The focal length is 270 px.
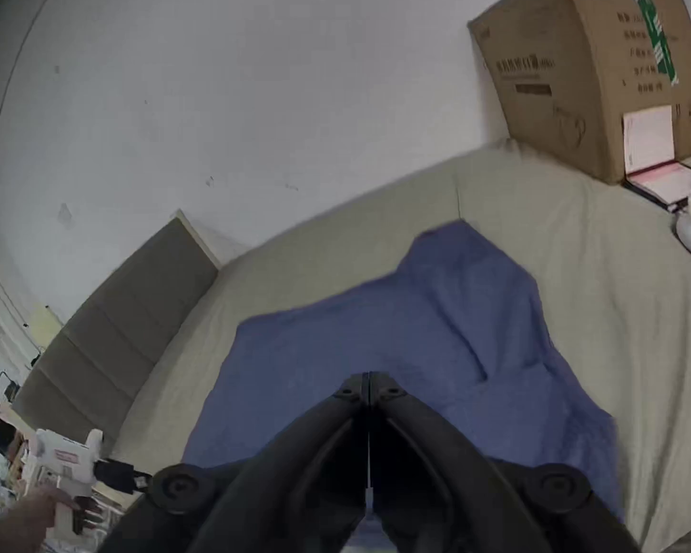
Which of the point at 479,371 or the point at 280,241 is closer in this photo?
the point at 479,371

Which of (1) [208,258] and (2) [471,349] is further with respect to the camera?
(1) [208,258]

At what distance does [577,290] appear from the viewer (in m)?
0.285

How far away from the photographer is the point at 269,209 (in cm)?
117.4

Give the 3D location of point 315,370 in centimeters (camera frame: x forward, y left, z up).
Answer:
(43.7, 5.2, -15.8)

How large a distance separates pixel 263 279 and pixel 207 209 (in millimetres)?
611

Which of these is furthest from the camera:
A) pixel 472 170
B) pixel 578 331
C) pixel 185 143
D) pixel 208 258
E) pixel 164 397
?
pixel 208 258

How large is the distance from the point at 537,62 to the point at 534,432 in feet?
2.633

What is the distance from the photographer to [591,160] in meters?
0.420

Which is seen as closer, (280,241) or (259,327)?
(259,327)

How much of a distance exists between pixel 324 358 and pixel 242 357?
0.240 metres

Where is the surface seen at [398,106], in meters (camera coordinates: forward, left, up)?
(0.866, -0.190, 0.636)

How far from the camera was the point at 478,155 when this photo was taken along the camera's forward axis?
838 millimetres

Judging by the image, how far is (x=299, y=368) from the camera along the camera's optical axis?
459 mm

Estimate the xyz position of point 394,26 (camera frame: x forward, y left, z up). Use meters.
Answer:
(0.679, -0.156, 0.892)

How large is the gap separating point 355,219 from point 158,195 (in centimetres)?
107.8

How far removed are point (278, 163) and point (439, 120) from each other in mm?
674

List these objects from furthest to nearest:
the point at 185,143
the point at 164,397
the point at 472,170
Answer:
the point at 185,143 → the point at 472,170 → the point at 164,397

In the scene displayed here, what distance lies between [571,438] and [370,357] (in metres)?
0.295

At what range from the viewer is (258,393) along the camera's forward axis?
458 millimetres

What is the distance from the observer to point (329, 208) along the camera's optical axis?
1148mm

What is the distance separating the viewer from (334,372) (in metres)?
0.411

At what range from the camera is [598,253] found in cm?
29.9
